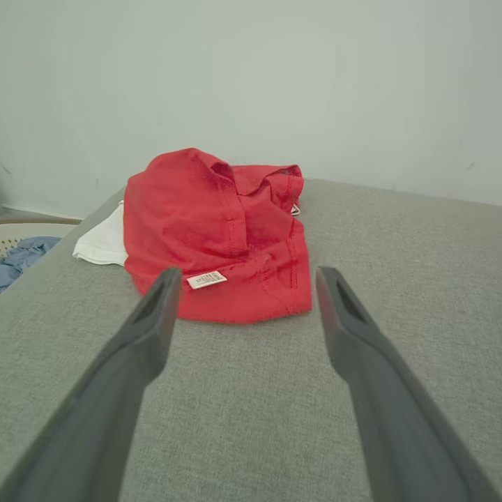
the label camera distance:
27.5 cm
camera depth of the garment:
31.4 cm
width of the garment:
17.9 cm
